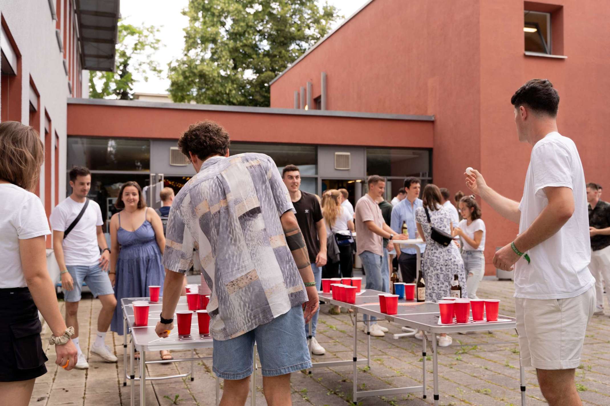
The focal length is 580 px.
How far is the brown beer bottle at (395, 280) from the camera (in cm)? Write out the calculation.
Opposite edges: (394, 266), (394, 294)
Physical size ~ 31.7 cm
Apparent size = 294 - 266 = 28 px
Depth = focal length * physical size / apparent size = 580 * 31.7 / 28 = 656.6 cm
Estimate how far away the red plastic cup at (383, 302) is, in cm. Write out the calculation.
Opposite edges: (382, 293), (383, 313)
Physical size ~ 14.2 cm
Apparent size = sqrt((383 - 382)**2 + (313 - 293)**2) = 20 px
Depth = focal length * physical size / apparent size = 580 * 14.2 / 20 = 411.8 cm
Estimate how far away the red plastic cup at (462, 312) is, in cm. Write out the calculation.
Opposite edges: (462, 298), (462, 323)
Physical size ~ 16.3 cm
Apparent size = 323 - 298 = 25 px
Depth = focal length * physical size / apparent size = 580 * 16.3 / 25 = 378.2 cm
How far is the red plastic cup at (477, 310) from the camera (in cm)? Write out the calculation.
Opposite edges: (477, 299), (477, 321)
Physical size ~ 15.2 cm
Apparent size = 321 - 299 = 22 px
Depth = focal length * physical size / apparent size = 580 * 15.2 / 22 = 400.7 cm
